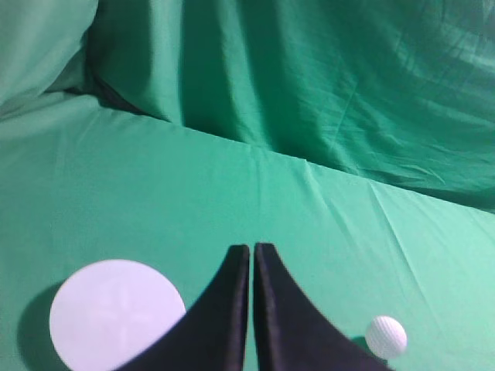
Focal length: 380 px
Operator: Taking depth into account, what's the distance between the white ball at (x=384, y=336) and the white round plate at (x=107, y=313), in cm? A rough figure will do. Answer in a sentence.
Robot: The white ball at (x=384, y=336) and the white round plate at (x=107, y=313) are 26 cm apart.
